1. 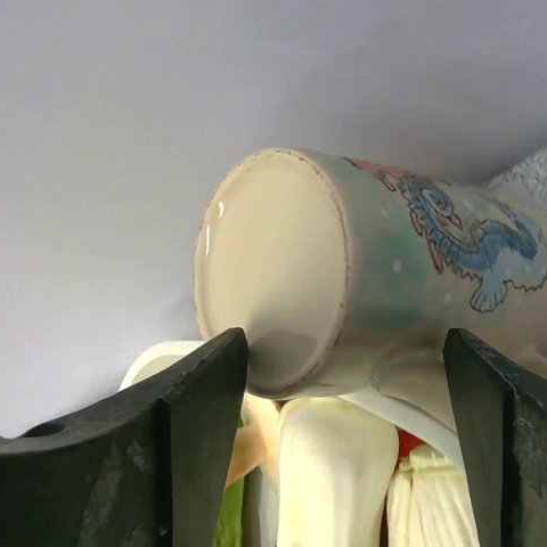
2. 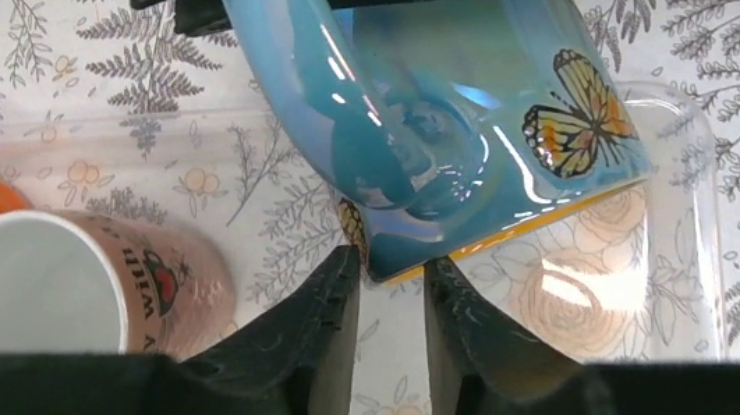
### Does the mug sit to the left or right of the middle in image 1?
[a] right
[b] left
a

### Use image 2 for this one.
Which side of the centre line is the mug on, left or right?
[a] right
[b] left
b

